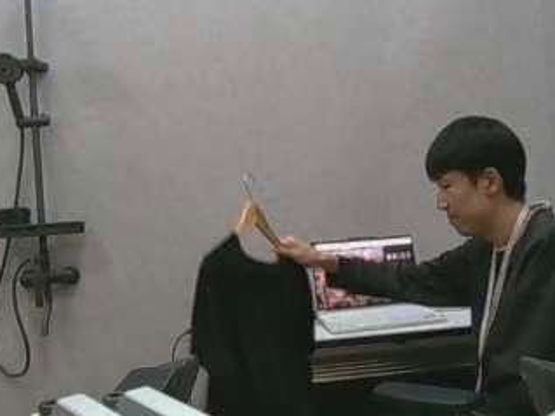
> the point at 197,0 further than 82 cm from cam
yes
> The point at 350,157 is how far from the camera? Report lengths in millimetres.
1988 mm
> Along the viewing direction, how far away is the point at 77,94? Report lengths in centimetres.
198 cm
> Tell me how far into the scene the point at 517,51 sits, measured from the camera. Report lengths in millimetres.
2015 mm
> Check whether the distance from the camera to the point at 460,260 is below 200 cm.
yes
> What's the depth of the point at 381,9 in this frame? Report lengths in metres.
2.01 m
